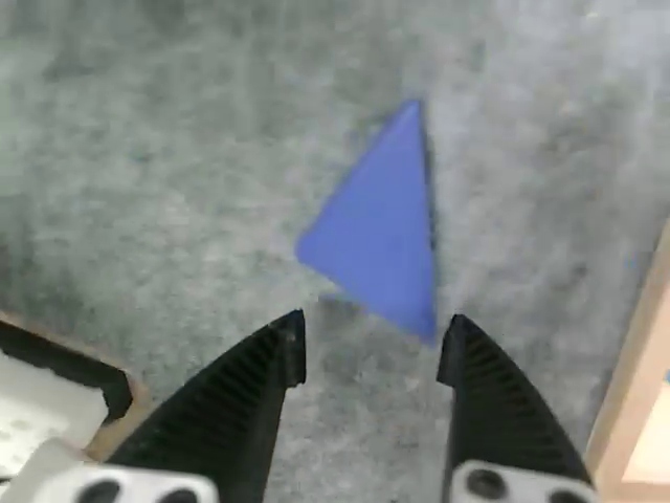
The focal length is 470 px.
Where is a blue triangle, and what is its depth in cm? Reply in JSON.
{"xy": [369, 238], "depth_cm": 12.1}
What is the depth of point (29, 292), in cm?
13.4
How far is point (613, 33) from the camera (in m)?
0.105
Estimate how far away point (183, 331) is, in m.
0.141
